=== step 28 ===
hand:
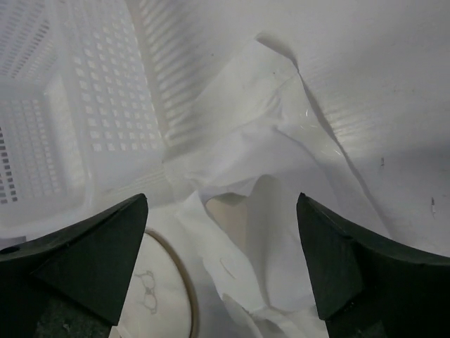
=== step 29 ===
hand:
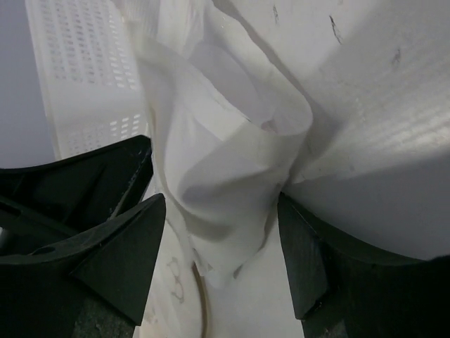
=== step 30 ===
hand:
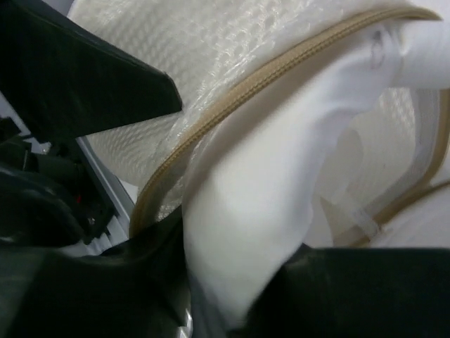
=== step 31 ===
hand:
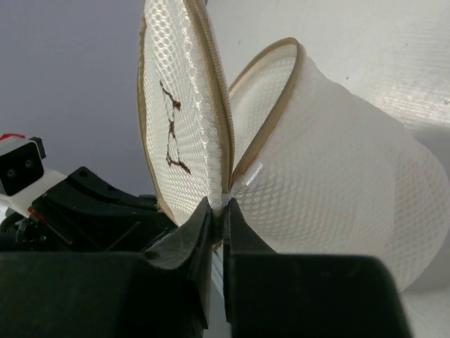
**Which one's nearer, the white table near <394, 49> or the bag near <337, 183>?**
The bag

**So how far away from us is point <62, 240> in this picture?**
~24.5 cm

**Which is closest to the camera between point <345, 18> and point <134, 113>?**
Point <345, 18>

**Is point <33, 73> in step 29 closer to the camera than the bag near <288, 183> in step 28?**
No

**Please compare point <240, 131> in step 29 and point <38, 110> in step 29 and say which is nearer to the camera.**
Point <240, 131> in step 29

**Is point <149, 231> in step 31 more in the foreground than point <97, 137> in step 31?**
Yes

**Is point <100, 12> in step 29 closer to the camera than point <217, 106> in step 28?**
No

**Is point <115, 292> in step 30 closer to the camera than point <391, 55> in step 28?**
Yes

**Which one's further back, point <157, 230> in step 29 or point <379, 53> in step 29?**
Point <157, 230> in step 29

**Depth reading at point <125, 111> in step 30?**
~10.4 cm

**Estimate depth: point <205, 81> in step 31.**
~11.4 cm

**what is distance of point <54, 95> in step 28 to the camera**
~45.1 cm

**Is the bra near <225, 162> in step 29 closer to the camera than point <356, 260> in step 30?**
No

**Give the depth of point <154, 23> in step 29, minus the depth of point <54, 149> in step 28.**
-19.9 cm

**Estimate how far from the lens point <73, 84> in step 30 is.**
~10.2 cm

